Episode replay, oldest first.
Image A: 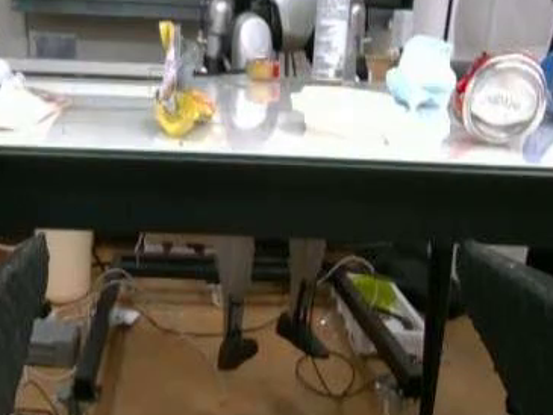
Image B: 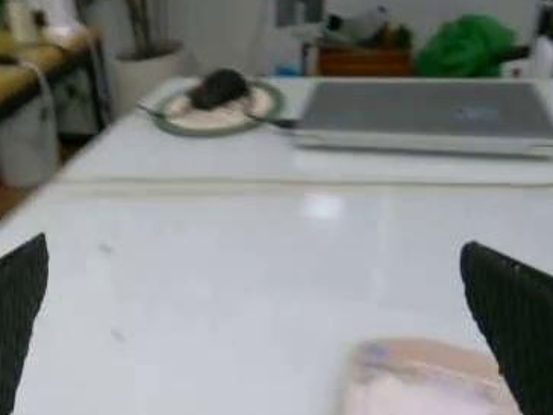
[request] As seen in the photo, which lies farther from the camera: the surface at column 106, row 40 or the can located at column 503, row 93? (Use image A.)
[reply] The surface at column 106, row 40
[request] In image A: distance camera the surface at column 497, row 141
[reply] 415 millimeters
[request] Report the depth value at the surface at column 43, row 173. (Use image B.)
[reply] 2565 millimeters
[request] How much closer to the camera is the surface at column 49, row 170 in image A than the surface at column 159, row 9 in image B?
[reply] 2252 millimeters
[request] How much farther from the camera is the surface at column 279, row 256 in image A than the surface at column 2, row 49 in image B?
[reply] 895 millimeters
